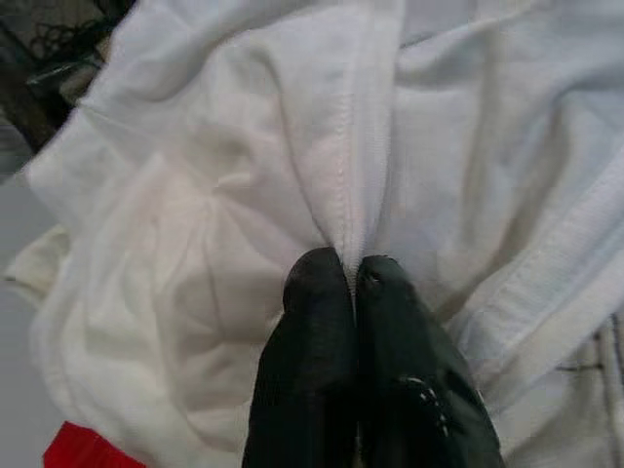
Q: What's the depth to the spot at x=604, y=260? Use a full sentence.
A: The spot at x=604, y=260 appears at a camera distance of 3.3 in.
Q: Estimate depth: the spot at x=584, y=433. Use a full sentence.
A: Measured from the camera, the spot at x=584, y=433 is 3.3 in away.
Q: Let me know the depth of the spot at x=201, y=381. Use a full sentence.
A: From the lens, the spot at x=201, y=381 is about 4.3 in away.
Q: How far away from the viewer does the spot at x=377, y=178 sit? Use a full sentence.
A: The spot at x=377, y=178 appears at a camera distance of 3.8 in.
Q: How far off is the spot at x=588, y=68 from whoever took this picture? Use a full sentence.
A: In this image, the depth of the spot at x=588, y=68 is roughly 3.7 in.
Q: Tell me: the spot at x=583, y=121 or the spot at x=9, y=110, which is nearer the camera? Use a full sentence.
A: Comparing the spot at x=583, y=121 with the spot at x=9, y=110, the nearer to the camera is the spot at x=583, y=121.
